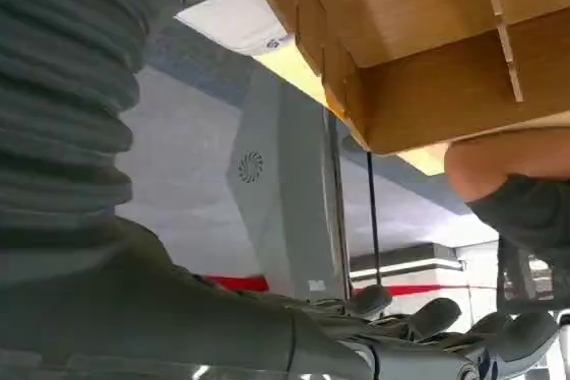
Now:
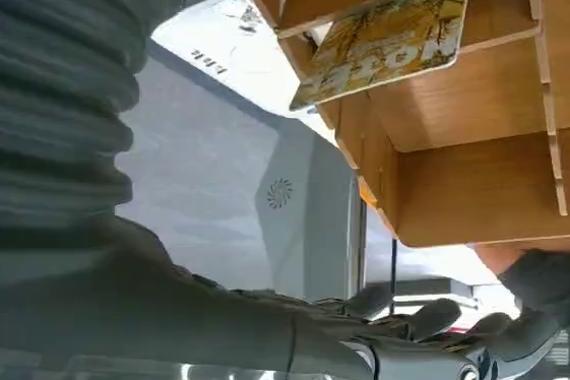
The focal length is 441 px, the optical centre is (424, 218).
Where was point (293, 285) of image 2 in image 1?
[276, 257]
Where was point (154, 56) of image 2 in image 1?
hidden
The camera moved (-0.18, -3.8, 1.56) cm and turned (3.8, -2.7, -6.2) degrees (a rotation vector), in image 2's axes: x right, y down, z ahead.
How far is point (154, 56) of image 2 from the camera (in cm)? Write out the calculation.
Same point in image 1: hidden, so can't triangulate
Depth by eye ≈ 133.6 cm
